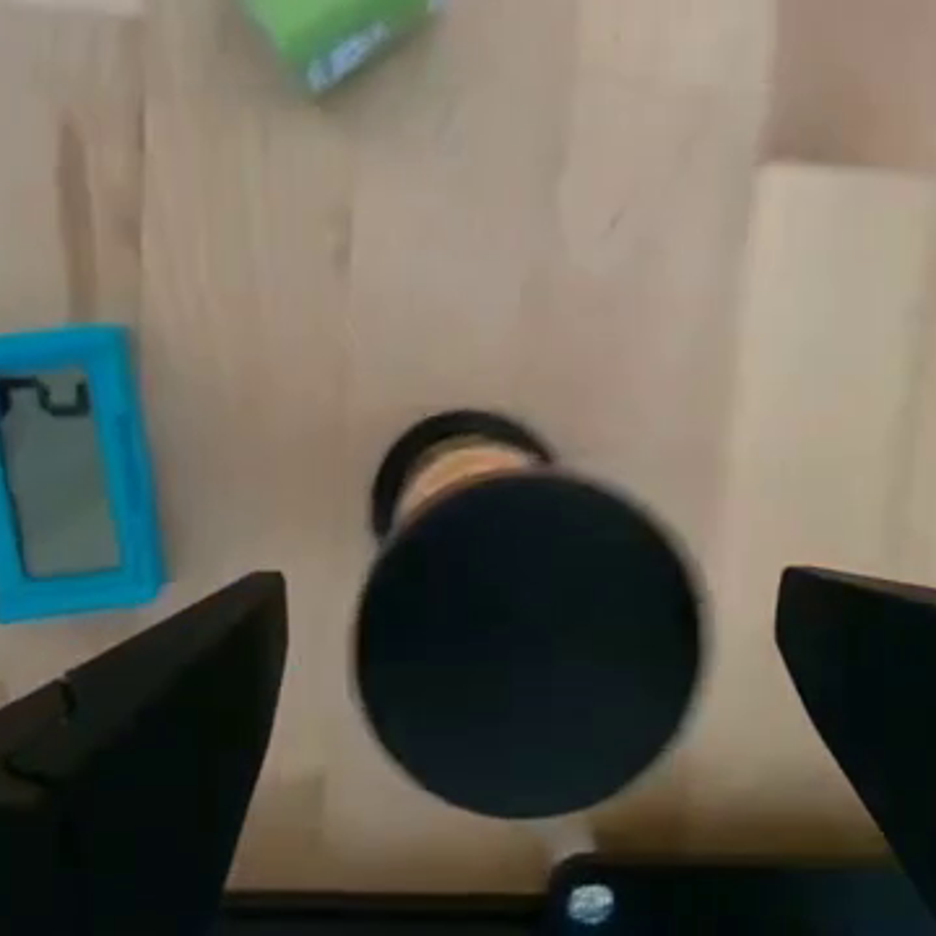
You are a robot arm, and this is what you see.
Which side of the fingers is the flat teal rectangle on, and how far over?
left 10.1 centimeters
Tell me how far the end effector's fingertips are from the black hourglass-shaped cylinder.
1.1 centimeters
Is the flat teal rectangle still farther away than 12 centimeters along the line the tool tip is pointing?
no
